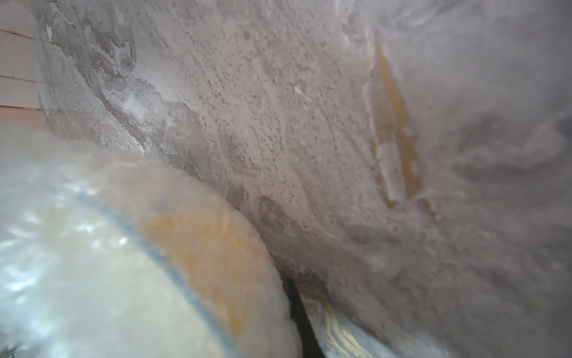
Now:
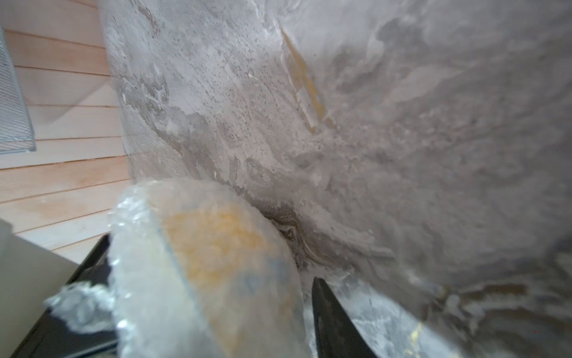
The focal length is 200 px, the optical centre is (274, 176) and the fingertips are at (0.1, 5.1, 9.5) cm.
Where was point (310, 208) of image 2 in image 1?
[354, 293]
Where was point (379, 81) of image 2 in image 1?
[534, 186]
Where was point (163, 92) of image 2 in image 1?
[125, 53]
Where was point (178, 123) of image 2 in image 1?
[147, 106]
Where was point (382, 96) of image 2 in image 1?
[532, 207]
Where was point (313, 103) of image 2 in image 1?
[403, 171]
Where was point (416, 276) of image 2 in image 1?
out of view
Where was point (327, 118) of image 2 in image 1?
[422, 199]
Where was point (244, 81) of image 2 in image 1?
[284, 94]
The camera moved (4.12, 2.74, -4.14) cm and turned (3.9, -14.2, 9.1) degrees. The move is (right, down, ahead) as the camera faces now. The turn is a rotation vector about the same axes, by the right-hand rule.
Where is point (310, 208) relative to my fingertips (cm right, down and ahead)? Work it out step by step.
Match in image 1: (354, 293)
Lens distortion: small
With the camera's turn undone = (354, 293) rotated by (-3.9, 14.2, -9.1) degrees = (449, 312)
Parallax in x = 449 − 310 = 139 px
Pixels from centre = 449 − 274 = 175 px
Depth = (focal length × move right − pixels from centre × move ahead) / parallax = (200 × 4.12 − 175 × (-4.14)) / 139 = (824 − (-724.5)) / 139 = 1548.5 / 139 = 11.1 cm
Right of the camera = (x − centre x) × depth / focal length = (310 − 274) × 11.1 / 200 = 2.0 cm
Down from the camera = (y − centre y) × depth / focal length = (208 − 176) × 11.1 / 200 = 1.8 cm
From the fingertips = (right, down, depth) − fingertips = (2.0, 1.8, 11.1) − (0.1, 5.1, 9.5) = (1.9, -3.3, 1.6) cm
Between the fingers? no
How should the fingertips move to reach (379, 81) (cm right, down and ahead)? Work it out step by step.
Match in image 1: (534, 186)
Lens distortion: small
With the camera's turn undone = (534, 186) rotated by (-3.9, 14.2, -9.1) degrees = (734, 140)
Parallax in x = 734 − 379 = 355 px
Pixels from centre = 734 − 274 = 460 px
Depth = (focal length × move right − pixels from centre × move ahead) / parallax = (200 × 4.12 − 460 × (-4.14)) / 355 = (824 − (-1904.4)) / 355 = 2728.4 / 355 = 7.7 cm
Right of the camera ≈ 4.0 cm
Down from the camera ≈ -3.4 cm
From the fingertips = (right, down, depth) − fingertips = (4.0, -3.4, 7.7) − (0.1, 5.1, 9.5) = (3.9, -8.5, -1.8) cm
Between the fingers? no
